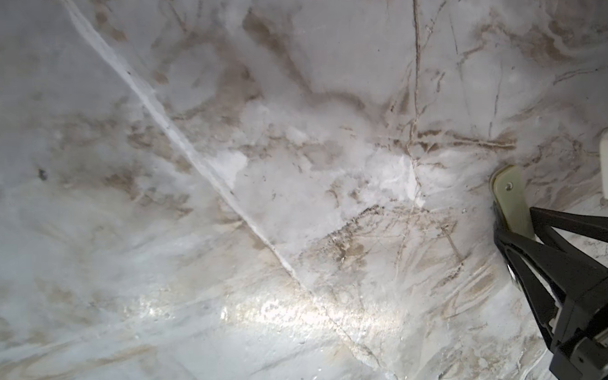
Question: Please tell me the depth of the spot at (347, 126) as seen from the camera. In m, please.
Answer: 0.177 m.

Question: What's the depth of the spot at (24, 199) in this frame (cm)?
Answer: 15.7 cm.

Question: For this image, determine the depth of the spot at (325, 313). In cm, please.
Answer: 19.2 cm.

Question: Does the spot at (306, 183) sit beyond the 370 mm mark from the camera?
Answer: Nope.

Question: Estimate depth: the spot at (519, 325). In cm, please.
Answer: 22.6 cm.

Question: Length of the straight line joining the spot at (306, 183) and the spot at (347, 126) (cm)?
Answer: 3.8 cm.

